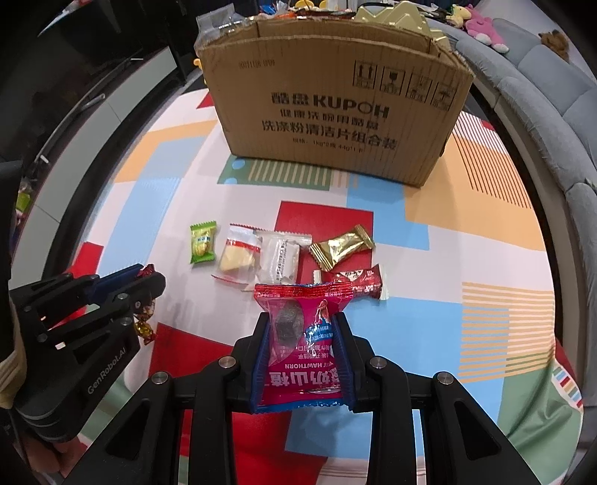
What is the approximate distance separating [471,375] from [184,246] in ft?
1.057

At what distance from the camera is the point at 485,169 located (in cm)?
24.1

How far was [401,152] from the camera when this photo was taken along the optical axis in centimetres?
18.9

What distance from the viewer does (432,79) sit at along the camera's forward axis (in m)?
0.109

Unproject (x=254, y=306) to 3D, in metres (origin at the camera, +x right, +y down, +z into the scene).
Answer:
(-0.041, 0.044, 0.197)

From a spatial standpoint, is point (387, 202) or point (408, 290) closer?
point (408, 290)

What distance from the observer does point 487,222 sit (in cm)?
21.1

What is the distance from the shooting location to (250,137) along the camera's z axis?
0.221m

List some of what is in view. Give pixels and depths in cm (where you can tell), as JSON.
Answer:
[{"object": "candy", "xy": [145, 328], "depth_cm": 13.9}, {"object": "clear-and-white packet", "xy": [279, 257]}, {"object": "gold foil packet", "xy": [341, 246], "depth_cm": 19.9}, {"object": "dark red wrapped bar", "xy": [354, 281]}, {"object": "grey sofa", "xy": [560, 123]}, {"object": "magenta plastic hawthorn snack packet", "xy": [302, 358], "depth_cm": 9.5}]

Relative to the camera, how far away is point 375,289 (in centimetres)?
17.8

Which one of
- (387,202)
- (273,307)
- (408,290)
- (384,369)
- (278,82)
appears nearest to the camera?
(384,369)

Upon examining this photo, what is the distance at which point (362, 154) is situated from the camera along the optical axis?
208mm

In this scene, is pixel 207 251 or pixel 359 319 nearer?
pixel 359 319

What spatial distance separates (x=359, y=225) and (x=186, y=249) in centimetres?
17.9

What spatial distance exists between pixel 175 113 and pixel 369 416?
548mm

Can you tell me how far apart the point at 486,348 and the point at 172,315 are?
317 millimetres

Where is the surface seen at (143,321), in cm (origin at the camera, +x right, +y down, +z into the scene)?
(-11.9, 4.8, 13.9)

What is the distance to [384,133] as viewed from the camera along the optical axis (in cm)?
17.6
